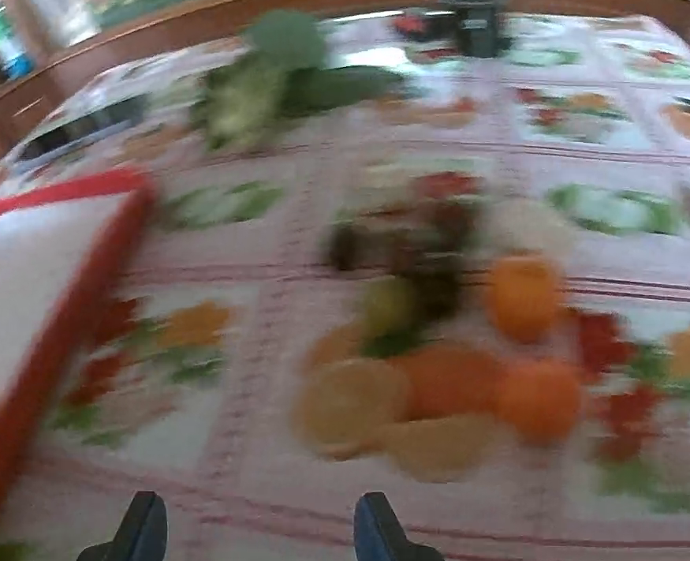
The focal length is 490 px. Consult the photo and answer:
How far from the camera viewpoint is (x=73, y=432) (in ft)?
0.64

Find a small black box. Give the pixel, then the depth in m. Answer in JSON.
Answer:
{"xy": [475, 23], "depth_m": 0.405}

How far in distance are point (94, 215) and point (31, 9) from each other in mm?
1338

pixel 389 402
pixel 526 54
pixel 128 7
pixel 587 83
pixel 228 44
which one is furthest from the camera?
pixel 128 7

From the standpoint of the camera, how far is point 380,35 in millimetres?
498

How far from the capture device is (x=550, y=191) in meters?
0.27

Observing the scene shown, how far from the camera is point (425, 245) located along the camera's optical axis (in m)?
0.22

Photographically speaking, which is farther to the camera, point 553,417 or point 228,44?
point 228,44

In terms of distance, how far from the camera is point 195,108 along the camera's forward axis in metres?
0.40

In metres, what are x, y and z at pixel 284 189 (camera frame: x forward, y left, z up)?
(0.300, 0.036, 0.057)

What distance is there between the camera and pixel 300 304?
22.9cm

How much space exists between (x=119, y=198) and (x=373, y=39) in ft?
1.09

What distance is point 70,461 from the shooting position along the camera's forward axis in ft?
0.60

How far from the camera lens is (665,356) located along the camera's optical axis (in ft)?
0.58

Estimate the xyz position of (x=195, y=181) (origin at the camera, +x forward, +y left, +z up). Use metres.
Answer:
(0.330, 0.102, 0.073)

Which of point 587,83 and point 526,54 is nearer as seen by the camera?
point 587,83

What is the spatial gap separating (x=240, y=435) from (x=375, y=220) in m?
0.14

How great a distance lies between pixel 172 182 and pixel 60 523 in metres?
0.25
